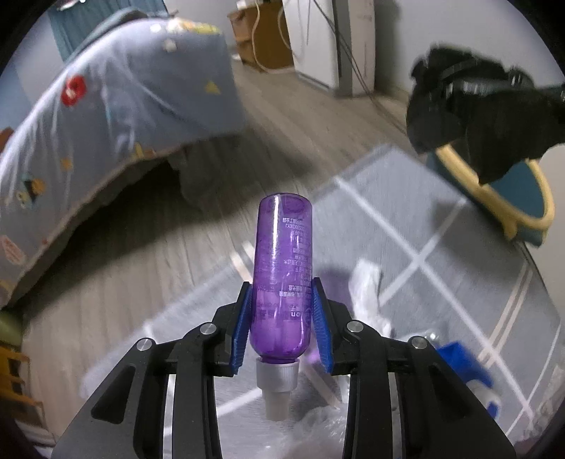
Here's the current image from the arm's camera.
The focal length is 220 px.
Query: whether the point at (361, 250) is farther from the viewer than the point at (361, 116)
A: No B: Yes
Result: A
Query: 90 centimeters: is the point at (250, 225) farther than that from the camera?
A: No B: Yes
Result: A
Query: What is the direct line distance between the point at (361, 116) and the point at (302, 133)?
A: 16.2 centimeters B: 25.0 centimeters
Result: B
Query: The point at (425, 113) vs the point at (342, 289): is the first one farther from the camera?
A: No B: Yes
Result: A
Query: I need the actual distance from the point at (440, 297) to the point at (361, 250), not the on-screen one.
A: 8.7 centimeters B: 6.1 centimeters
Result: A
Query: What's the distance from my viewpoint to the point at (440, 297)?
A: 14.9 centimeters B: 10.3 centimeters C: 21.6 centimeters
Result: A
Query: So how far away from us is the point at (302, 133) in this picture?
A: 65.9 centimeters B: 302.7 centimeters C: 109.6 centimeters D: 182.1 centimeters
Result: A
